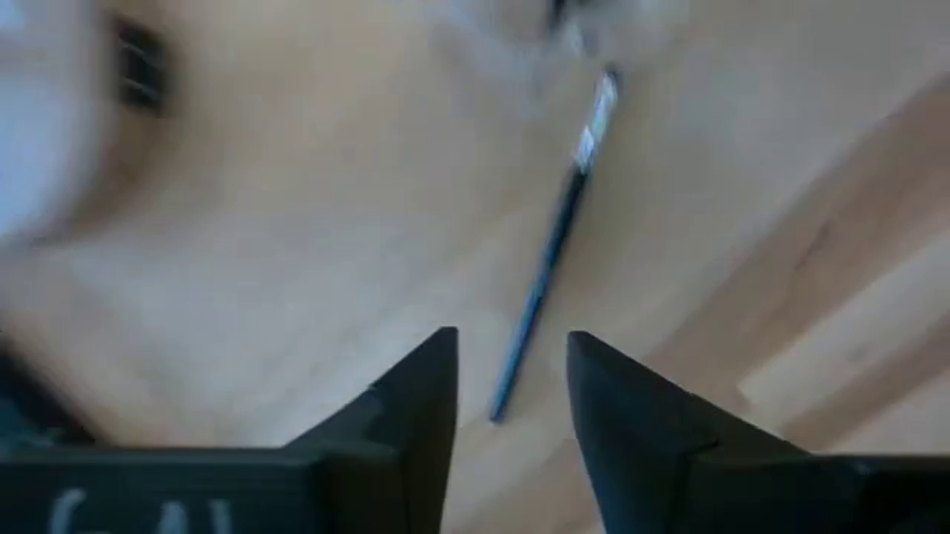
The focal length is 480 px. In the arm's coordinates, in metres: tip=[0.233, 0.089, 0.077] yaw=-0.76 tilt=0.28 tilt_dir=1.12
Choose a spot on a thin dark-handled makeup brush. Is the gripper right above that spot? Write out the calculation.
Thin dark-handled makeup brush: at (548, 275)
Going straight down, the gripper lands at: (522, 306)
Offset right in the image ≈ 0.010 m
Offset up in the image ≈ 0.012 m
Image right, in the arm's axes = (cos(yaw), sin(yaw)) = (cos(-0.76), sin(-0.76)) = (0.725, -0.689)
Image up, in the arm's axes = (-sin(yaw), cos(yaw)) = (0.689, 0.725)
Move = offset right × image right + offset up × image up = 0.010 × (0.725, -0.689) + 0.012 × (0.689, 0.725) = (0.016, 0.002) m
New position = tip + move = (0.233, 0.089) + (0.016, 0.002) = (0.249, 0.091) m
Distance to move = √(0.016² + 0.002²) = 0.016 m
Lined up (within 0.02 m)? 0.016 < 0.02, so yes
